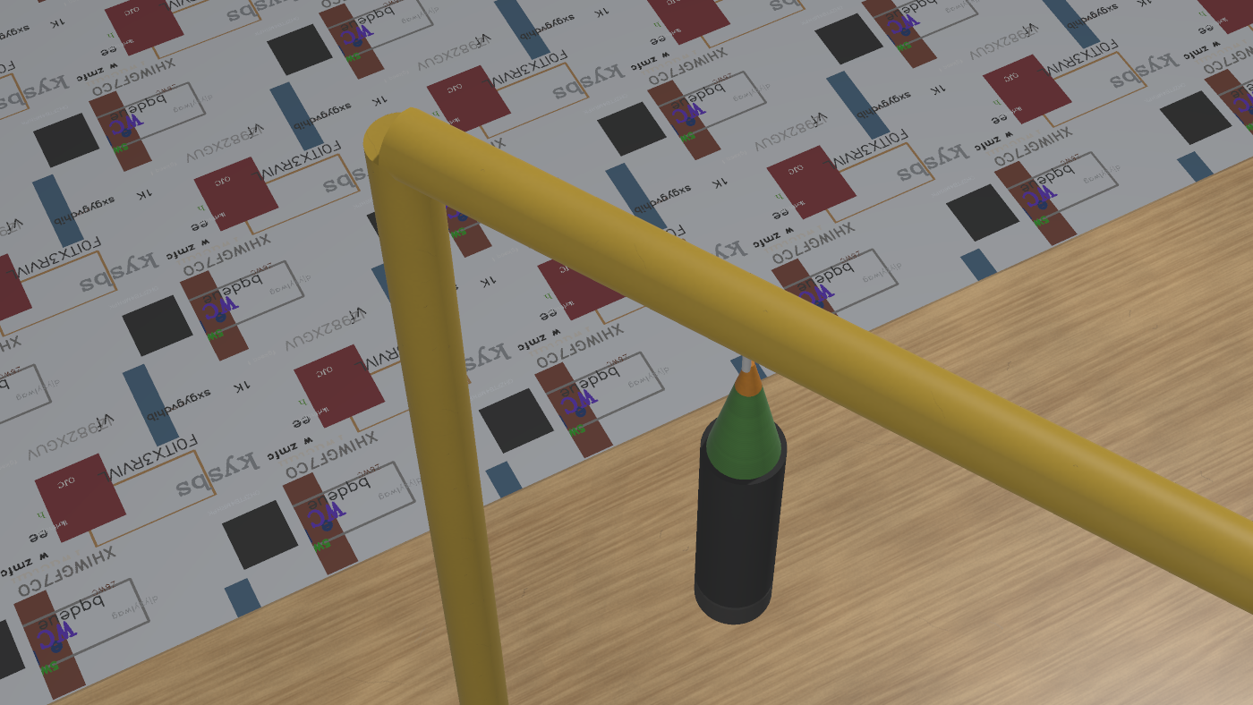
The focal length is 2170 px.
Of the pair the spot at (507, 242) and the spot at (1126, 496), the one farther out is the spot at (507, 242).
The depth of the marker at (739, 505) is 0.39 m.
The spot at (1229, 573) sits 0.33 m from the camera.
From where the picture was taken, the spot at (1201, 129) is about 2.02 m away.
The spot at (946, 469) sits 0.87 m from the camera.
In this image, the depth of the spot at (552, 344) is roughly 1.89 m.
The distance between the lens and the spot at (1059, 119) is 2.03 m.
Going straight from the marker at (739, 505) to the spot at (1059, 119) covers 1.70 m.
